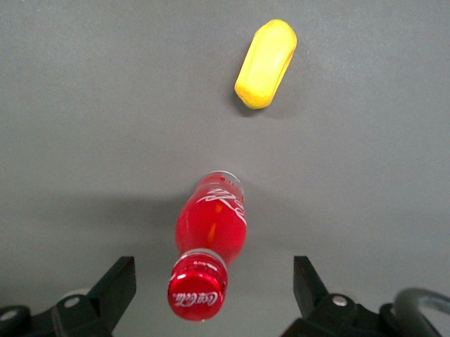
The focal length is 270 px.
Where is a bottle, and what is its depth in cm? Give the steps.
Position in the image: (211, 225)
Edges: (175, 241), (239, 250)
Span in pixels = sqrt((239 - 175)**2 + (250 - 241)**2) = 65 px
True span ~ 4.1 cm
Depth = focal length * true span / span in pixels = 270 * 4.1 / 65 = 17.0 cm
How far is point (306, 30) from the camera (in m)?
0.278
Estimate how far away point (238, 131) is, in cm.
29.5
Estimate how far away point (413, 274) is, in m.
0.321
